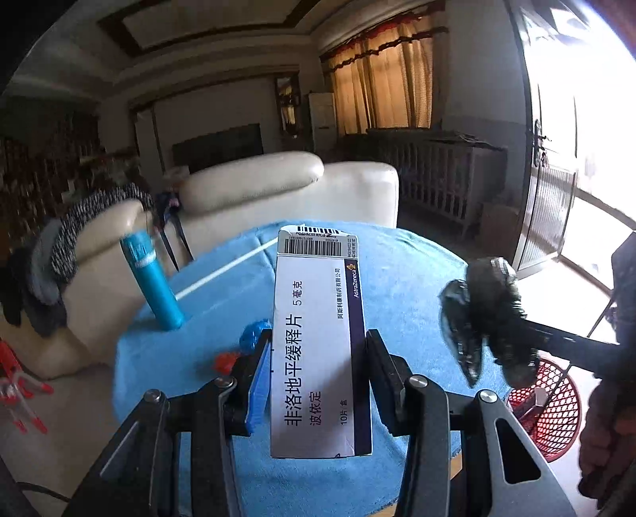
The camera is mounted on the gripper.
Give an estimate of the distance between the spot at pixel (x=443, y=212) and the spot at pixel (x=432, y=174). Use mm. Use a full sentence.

As the crow flies, the spot at pixel (x=443, y=212) to the spot at pixel (x=432, y=174) is 368 millimetres.

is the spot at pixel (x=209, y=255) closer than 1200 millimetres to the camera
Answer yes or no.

Yes.

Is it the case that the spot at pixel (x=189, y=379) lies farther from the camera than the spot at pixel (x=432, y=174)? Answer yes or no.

No.

